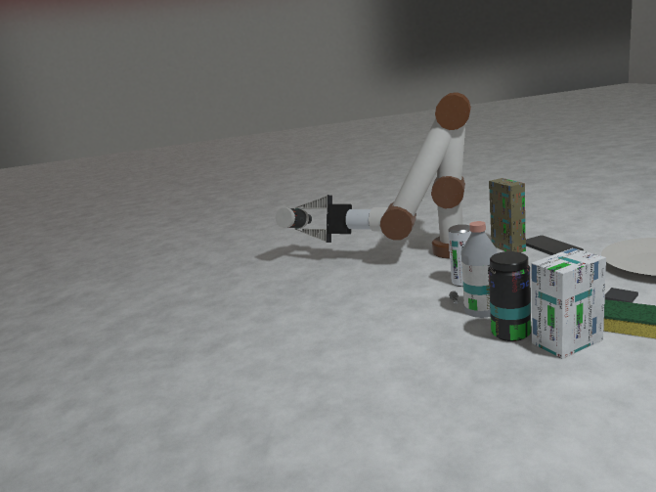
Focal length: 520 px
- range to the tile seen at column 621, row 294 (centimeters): 101
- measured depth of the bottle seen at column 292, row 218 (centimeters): 142
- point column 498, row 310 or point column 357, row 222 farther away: point column 357, row 222
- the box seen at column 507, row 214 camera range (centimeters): 129
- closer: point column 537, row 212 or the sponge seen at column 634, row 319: sponge seen at column 634, row 319
